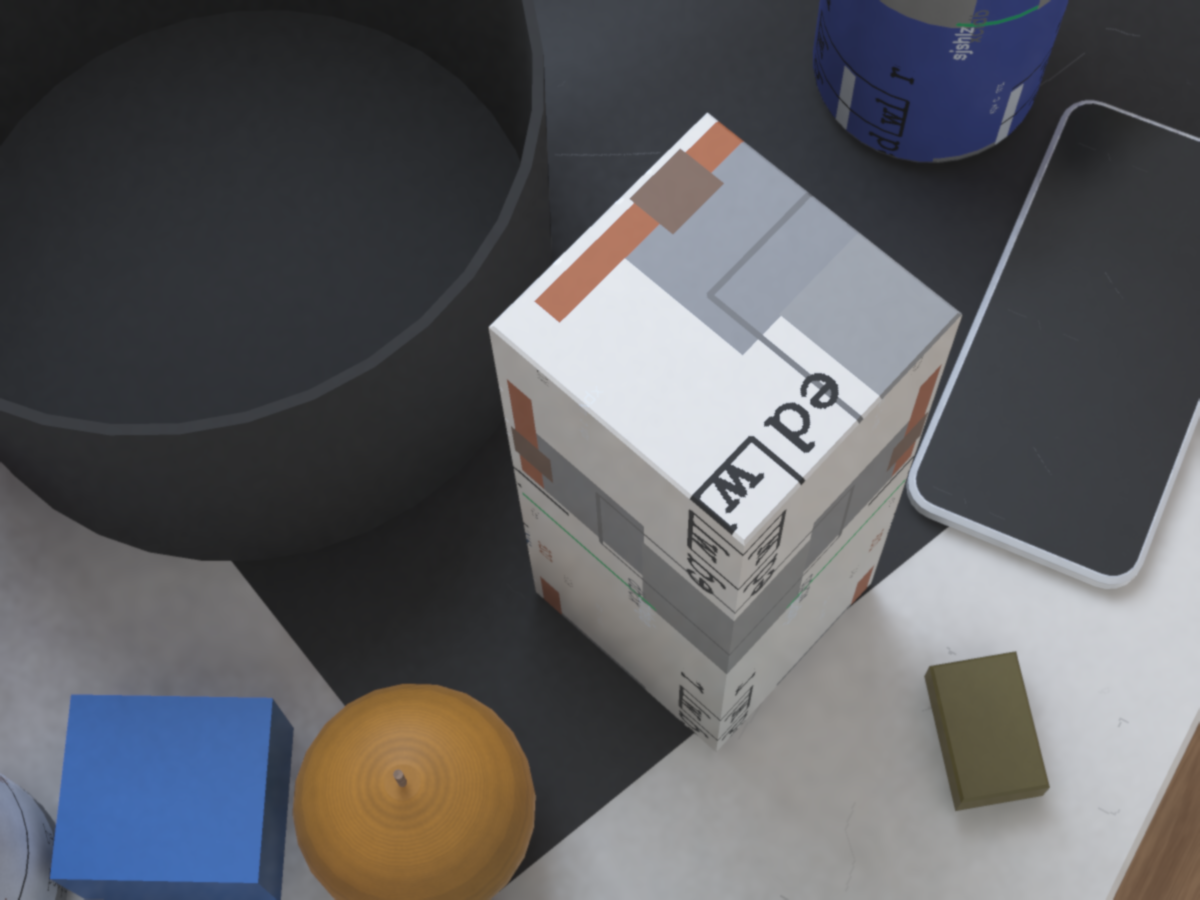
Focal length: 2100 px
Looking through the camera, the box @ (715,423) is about 43.5 cm away.
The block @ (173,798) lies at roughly 57.2 cm from the camera.
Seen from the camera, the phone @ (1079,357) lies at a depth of 64.3 cm.
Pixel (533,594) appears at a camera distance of 62.9 cm.
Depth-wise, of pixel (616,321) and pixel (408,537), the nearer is pixel (616,321).
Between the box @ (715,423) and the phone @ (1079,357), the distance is 24.3 cm.
